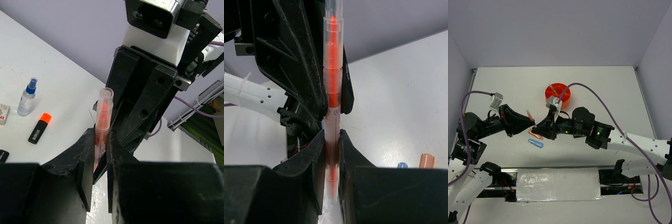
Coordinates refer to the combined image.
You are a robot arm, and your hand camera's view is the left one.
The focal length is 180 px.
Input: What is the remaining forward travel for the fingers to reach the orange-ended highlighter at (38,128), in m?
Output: 0.207 m
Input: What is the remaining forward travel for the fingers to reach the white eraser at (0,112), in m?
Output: 0.215 m
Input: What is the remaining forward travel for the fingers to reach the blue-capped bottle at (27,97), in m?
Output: 0.247 m
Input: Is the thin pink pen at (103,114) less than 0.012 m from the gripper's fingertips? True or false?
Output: false
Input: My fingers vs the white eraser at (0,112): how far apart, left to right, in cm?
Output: left 27.2 cm
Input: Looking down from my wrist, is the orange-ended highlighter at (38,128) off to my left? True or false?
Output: true
